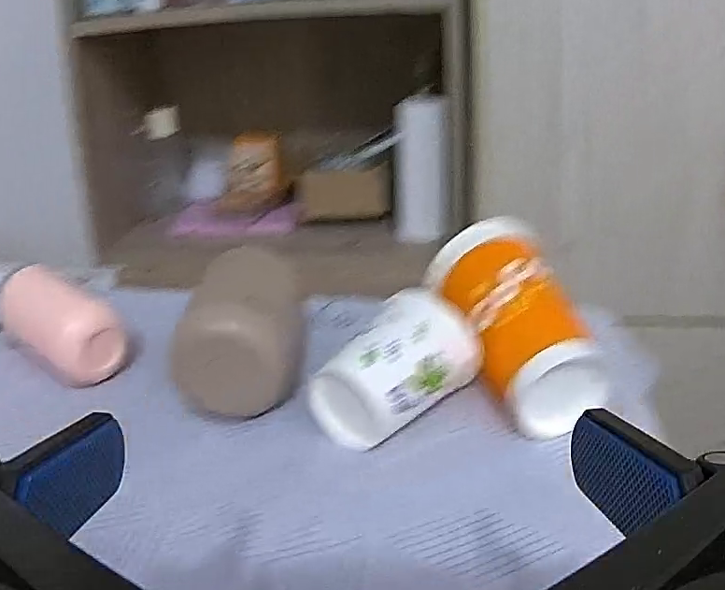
is the white cup at pixel (402, 381) behind point (43, 550) depth-wise
Write 1 for yes and 0 for no.
1
Identify the one closer to the camera: point (382, 355) or point (218, 194).
Point (382, 355).
How far away from the viewer does point (22, 143) sit? Roughly is fine.
About 120 cm.
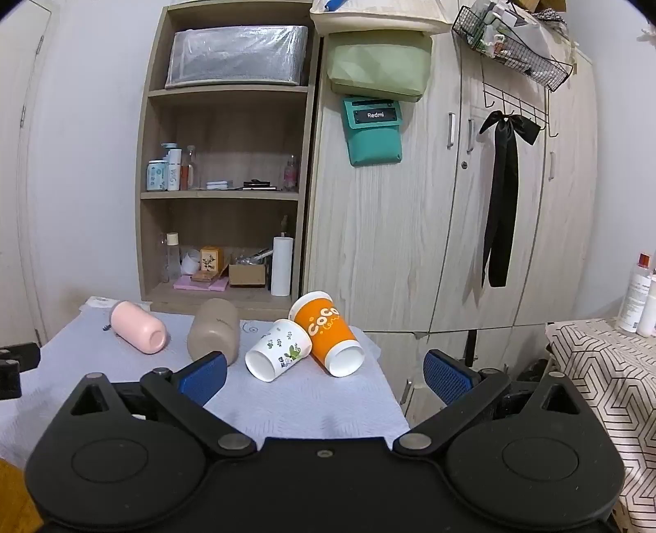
is point (104, 309) behind the orange cup at pixel (326, 338) depth-wise
Write 1 for yes and 0 for no.
1
Identify the one closer to the camera: point (319, 360) or point (500, 266).
Point (319, 360).
How far away from the viewer does point (481, 285) sit? Roughly is fine.
About 88 cm.
